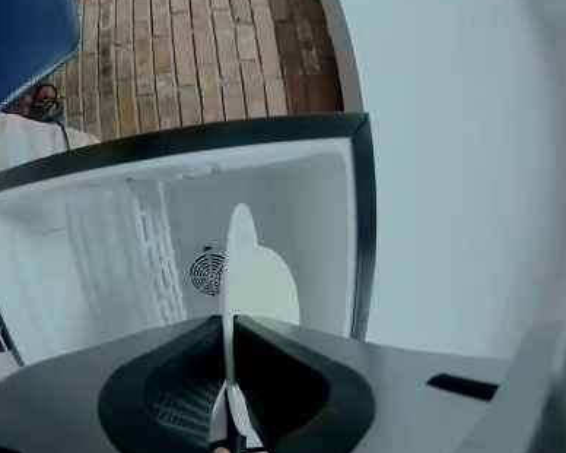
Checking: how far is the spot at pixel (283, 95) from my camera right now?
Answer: ~53.7 cm.
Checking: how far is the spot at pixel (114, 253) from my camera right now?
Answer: ~32.6 cm.
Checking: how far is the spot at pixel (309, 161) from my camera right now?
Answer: ~19.8 cm.
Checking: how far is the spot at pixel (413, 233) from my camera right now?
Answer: ~55.8 cm.
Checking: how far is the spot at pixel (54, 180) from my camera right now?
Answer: ~12.2 cm.
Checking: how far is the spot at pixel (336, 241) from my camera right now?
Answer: ~20.9 cm.
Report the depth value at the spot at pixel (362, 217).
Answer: ~19.1 cm.
